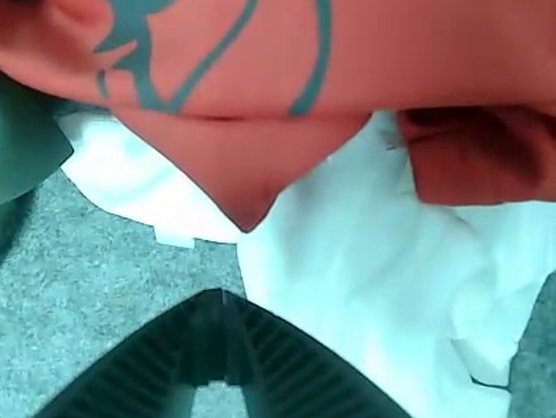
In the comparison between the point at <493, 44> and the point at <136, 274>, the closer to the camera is the point at <493, 44>.
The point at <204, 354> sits 0.12 m from the camera.
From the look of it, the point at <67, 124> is 0.19 m from the camera.
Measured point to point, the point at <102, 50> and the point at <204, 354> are 0.07 m apart.
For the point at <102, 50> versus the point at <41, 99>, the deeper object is the point at <41, 99>.
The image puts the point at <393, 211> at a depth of 0.13 m.
